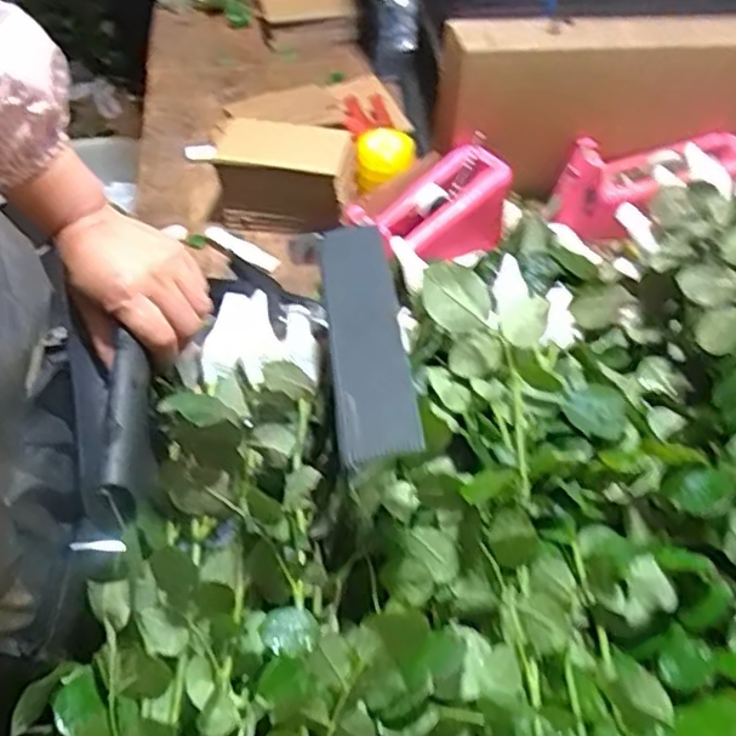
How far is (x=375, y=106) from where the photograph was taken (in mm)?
1038

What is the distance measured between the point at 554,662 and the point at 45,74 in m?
0.515

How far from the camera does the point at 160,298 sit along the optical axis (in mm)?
557

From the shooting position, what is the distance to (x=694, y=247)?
2.317ft

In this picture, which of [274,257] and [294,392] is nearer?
[294,392]

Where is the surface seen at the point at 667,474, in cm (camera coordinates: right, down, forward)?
(23.3, 8.3, 58.3)

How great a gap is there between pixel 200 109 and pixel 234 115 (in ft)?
0.219

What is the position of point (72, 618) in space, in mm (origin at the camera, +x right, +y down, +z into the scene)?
(-187, 158, 475)

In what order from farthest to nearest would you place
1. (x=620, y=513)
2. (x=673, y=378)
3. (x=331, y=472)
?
(x=673, y=378)
(x=620, y=513)
(x=331, y=472)

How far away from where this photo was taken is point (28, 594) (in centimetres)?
42.3

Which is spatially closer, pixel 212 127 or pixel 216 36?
pixel 212 127

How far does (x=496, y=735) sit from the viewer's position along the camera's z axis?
47.1cm

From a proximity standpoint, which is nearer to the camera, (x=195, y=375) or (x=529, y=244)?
(x=195, y=375)

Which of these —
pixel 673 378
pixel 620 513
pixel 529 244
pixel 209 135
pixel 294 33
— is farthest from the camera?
pixel 294 33

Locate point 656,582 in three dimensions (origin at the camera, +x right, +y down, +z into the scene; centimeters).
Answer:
(20.0, 14.9, 52.1)

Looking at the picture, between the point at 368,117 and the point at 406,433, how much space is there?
686 millimetres

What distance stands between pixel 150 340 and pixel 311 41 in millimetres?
784

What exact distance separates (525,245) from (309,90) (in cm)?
44.3

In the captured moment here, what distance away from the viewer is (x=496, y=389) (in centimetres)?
64.7

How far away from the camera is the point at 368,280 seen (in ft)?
1.853

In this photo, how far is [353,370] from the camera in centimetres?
52.7

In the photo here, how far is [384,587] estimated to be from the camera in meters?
0.527

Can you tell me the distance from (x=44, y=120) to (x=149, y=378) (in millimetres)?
193
